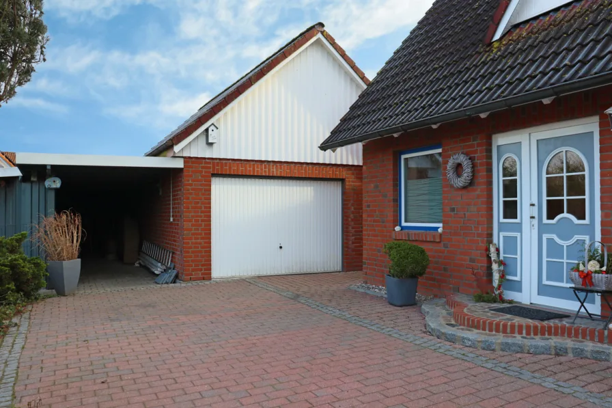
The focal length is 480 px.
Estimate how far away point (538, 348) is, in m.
4.795
